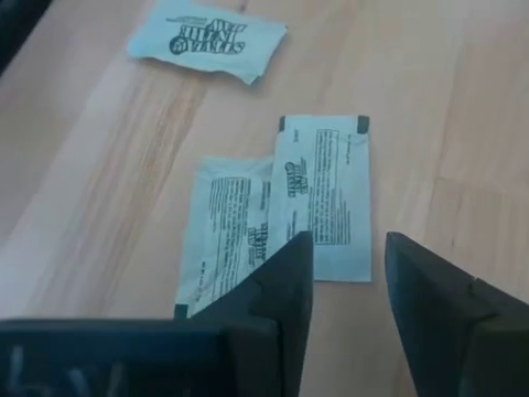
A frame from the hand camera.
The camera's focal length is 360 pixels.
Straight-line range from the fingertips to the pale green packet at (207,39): 0.11 m.
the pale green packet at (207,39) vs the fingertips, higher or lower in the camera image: Higher.
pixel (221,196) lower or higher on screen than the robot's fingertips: Higher.
